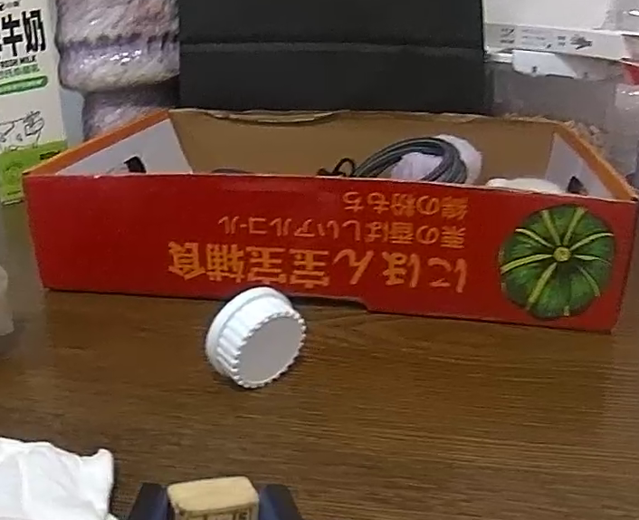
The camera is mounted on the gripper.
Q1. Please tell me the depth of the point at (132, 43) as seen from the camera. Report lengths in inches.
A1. Somewhere near 21.6 inches.

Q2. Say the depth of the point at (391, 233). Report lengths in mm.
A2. 326 millimeters, roughly.

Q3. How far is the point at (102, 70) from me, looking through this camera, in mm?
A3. 551 millimeters.

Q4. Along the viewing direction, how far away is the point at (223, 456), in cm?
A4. Looks like 23.5 centimeters.

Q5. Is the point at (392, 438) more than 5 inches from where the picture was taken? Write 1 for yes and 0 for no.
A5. 1

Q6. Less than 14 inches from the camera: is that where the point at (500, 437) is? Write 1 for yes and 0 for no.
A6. 1

